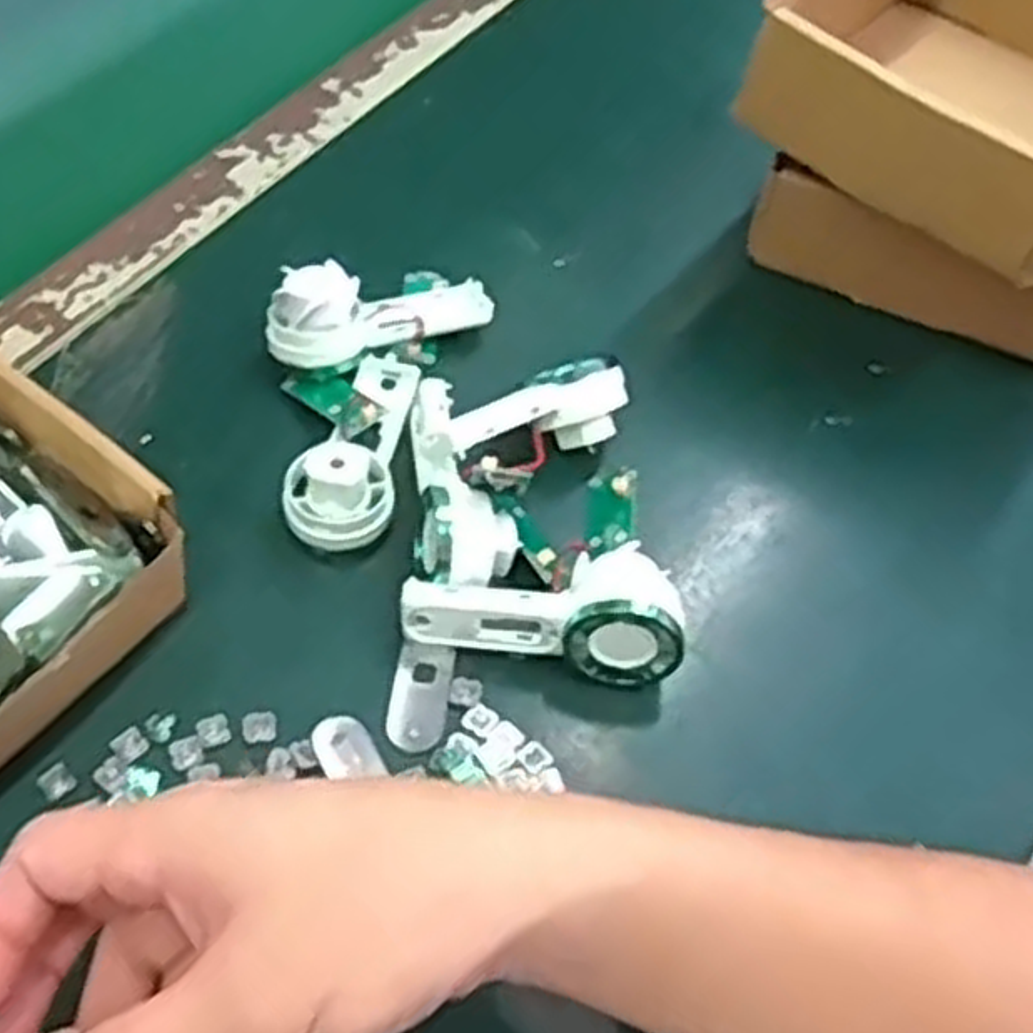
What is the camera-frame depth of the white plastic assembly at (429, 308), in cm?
49.3
